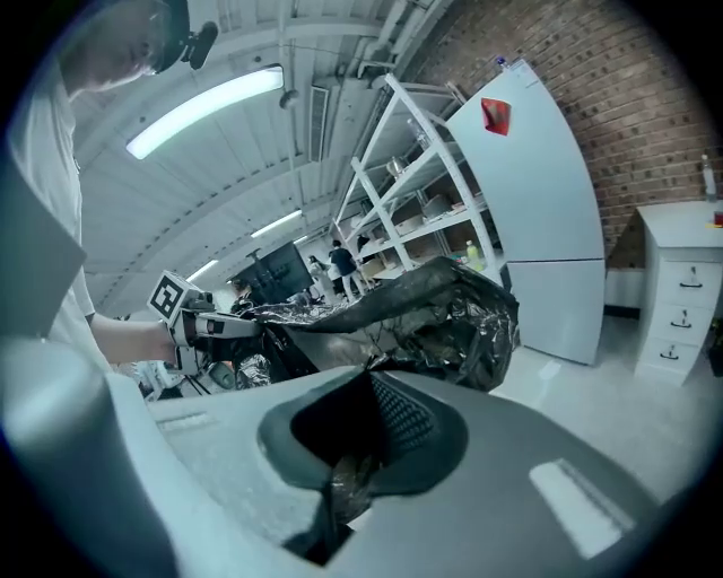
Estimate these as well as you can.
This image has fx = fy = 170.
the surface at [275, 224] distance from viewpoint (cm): 370.4
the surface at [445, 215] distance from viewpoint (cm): 112.2
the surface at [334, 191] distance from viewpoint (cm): 464.0
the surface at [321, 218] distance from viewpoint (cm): 556.9
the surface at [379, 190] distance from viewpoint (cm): 271.3
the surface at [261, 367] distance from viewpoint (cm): 23.7
